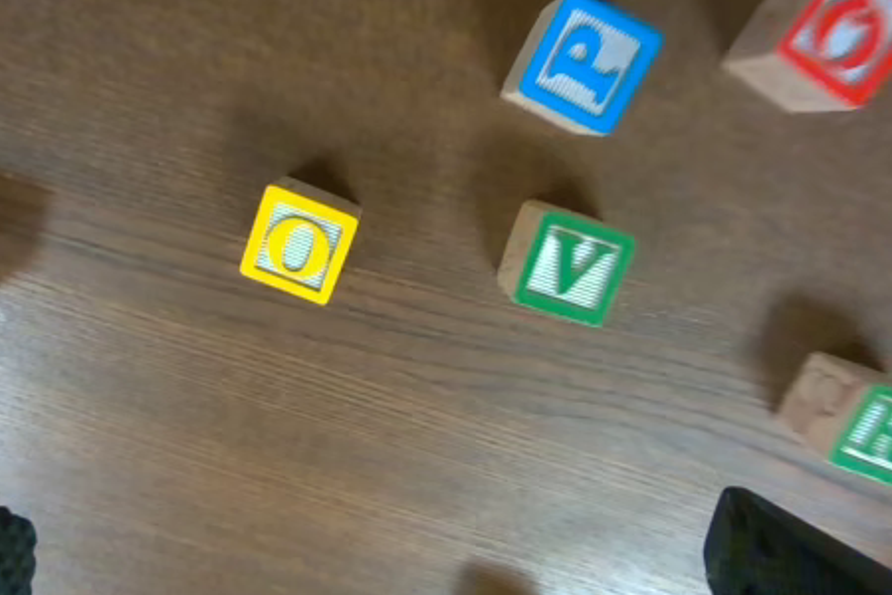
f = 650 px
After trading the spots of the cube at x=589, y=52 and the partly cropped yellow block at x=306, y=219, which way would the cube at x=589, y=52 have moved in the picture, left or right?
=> left
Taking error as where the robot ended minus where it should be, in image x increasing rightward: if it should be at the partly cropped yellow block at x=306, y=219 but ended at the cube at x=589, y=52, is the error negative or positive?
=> positive
